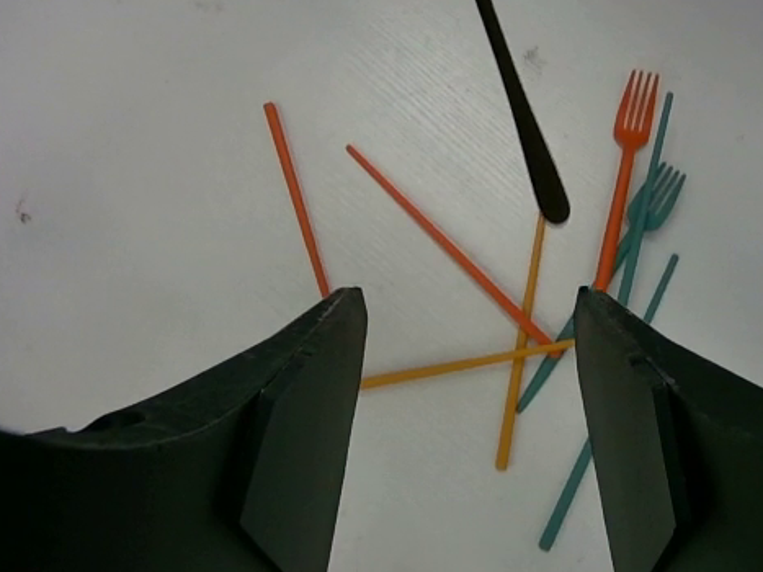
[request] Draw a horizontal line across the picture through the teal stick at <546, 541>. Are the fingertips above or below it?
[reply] above
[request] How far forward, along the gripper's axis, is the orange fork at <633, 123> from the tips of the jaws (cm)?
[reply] ~22.8 cm
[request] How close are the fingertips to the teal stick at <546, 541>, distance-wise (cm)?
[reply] ~27.8 cm
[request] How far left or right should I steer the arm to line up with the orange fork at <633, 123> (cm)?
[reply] right by 10.4 cm
